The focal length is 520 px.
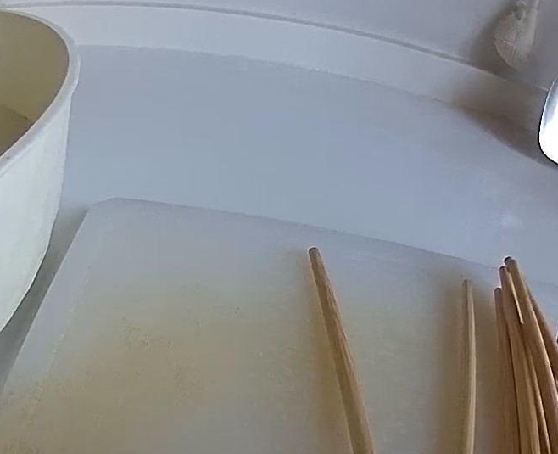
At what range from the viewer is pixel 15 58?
24.1cm

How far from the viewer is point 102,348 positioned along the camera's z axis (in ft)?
0.533

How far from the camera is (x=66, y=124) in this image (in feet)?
0.567

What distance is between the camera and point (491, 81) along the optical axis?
44.1 cm

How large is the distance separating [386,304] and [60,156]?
0.446 feet

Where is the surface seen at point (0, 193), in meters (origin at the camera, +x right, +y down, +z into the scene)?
(-0.073, -0.012, 0.126)

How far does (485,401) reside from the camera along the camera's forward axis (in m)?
0.173

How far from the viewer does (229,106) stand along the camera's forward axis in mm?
344

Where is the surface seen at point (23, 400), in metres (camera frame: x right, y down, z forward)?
(-0.079, 0.051, 0.141)

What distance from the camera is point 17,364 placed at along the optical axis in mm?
151

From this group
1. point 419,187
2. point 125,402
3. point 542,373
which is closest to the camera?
point 125,402

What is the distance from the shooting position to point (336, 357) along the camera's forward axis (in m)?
0.176

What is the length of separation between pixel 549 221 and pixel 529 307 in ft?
0.494

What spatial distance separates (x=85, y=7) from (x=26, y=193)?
325mm

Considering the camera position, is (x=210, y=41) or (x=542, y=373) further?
(x=210, y=41)

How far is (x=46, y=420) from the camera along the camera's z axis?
13.7 centimetres

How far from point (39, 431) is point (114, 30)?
1.218 ft

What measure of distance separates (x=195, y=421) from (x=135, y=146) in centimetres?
18.1

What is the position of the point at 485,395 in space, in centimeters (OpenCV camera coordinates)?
(7.8, 5.7, 17.5)

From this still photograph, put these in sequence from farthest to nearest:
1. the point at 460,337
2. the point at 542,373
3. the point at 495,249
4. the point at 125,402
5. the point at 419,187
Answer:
the point at 419,187
the point at 495,249
the point at 460,337
the point at 542,373
the point at 125,402

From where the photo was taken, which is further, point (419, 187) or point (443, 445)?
point (419, 187)

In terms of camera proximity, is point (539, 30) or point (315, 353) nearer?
point (315, 353)

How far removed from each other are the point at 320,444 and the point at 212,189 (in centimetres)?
14.6
